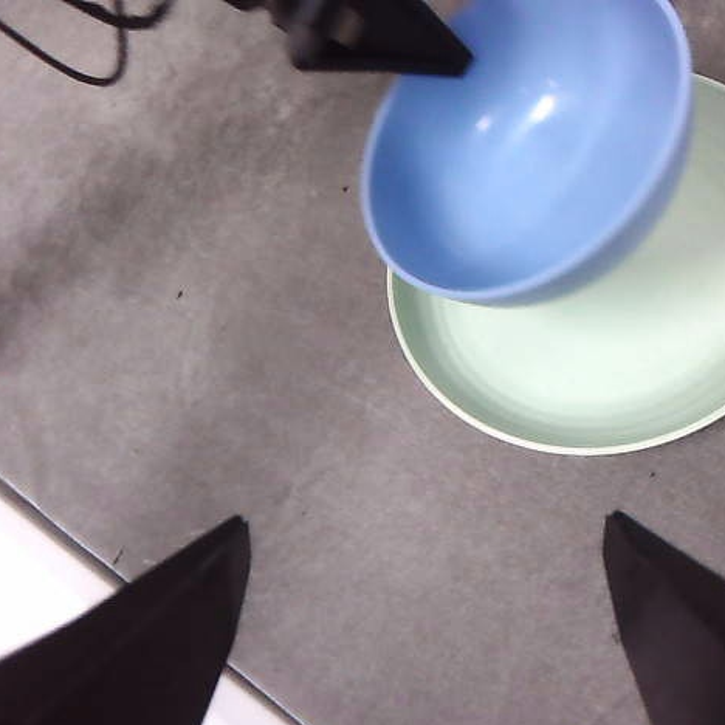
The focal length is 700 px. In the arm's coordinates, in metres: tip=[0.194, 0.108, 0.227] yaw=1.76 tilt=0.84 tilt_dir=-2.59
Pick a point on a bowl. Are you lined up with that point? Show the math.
Bowl: pixel (515, 177)
Spot straight below the gripper: (600, 617)
Error right in the image ≈ -0.011 m
Error up in the image ≈ 0.180 m
Image right, in the arm's axes = (cos(yaw), sin(yaw)) = (cos(1.76), sin(1.76)) = (-0.188, 0.982)
Image up, in the arm's axes = (-sin(yaw), cos(yaw)) = (-0.982, -0.188)
Move = error right × image right + error up × image up = -0.011 × (-0.188, 0.982) + 0.180 × (-0.982, -0.188) = (-0.175, -0.045) m
Goal = tip + move = (0.194, 0.108) + (-0.175, -0.045) = (0.019, 0.063) m
Distance to move = √((-0.175)² + (-0.045)²) = 0.181 m
Lined up (within 0.02 m)? 0.181 ≥ 0.02, so no
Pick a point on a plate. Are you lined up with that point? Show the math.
Plate: pixel (621, 364)
Spot straight below the gripper: (600, 617)
Error right in the image ≈ 0.021 m
Error up in the image ≈ 0.112 m
Image right, in the arm's axes = (cos(yaw), sin(yaw)) = (cos(1.76), sin(1.76)) = (-0.188, 0.982)
Image up, in the arm's axes = (-sin(yaw), cos(yaw)) = (-0.982, -0.188)
Move = error right × image right + error up × image up = 0.021 × (-0.188, 0.982) + 0.112 × (-0.982, -0.188) = (-0.114, 0.000) m
Goal = tip + move = (0.194, 0.108) + (-0.114, 0.000) = (0.080, 0.108) m
Distance to move = √((-0.114)² + 0.000²) = 0.114 m
Lined up (within 0.02 m)? 0.114 ≥ 0.02, so no
